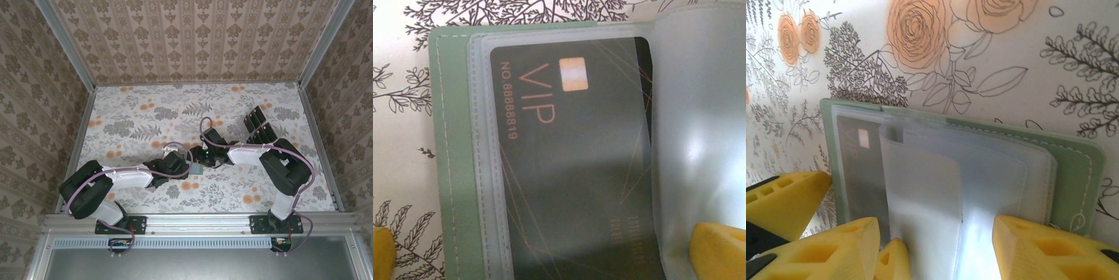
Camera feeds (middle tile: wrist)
Q1. How far left/right must the TCP travel to sit in line with the card holder located at 453,175?
A1. left 2.7 centimetres

Q2. How far forward until the jaws are level with the card holder located at 453,175?
A2. 0.8 centimetres

Q3. From the hand camera, give the card holder located at 453,175's vertical offset from the gripper centerline.
A3. up 1.9 centimetres

